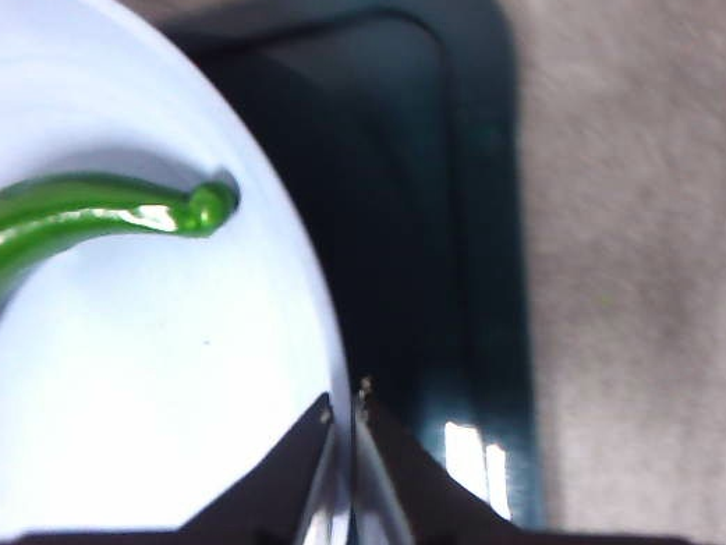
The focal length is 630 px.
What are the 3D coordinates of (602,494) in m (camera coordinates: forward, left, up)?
(0.132, -0.050, -0.046)

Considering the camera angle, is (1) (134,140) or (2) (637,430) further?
(1) (134,140)

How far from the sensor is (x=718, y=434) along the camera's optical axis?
12.3cm

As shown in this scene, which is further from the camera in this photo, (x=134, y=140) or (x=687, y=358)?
(x=134, y=140)

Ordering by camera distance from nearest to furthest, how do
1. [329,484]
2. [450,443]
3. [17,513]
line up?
[329,484] → [450,443] → [17,513]

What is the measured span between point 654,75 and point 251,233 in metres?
0.089

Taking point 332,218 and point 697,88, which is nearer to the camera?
point 697,88

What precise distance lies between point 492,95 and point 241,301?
2.90 inches

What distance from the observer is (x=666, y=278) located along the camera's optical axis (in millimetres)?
123

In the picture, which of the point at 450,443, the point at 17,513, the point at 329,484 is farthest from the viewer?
the point at 17,513

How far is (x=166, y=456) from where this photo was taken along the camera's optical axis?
0.168m

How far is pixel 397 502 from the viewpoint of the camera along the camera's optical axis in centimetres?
8.6

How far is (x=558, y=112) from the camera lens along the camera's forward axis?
0.126 metres

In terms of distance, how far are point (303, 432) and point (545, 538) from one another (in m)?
0.056

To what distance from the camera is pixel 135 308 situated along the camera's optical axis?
0.164 meters

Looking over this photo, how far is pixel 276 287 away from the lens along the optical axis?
0.147 m

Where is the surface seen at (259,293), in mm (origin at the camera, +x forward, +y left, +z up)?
(149, 25, -5)

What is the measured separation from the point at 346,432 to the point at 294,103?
74mm

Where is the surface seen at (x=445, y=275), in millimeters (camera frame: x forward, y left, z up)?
(136, -18, -1)

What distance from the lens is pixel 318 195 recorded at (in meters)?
0.144

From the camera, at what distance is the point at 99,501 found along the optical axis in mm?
179

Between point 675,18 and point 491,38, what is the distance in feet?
0.107

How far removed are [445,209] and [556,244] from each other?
0.024 metres
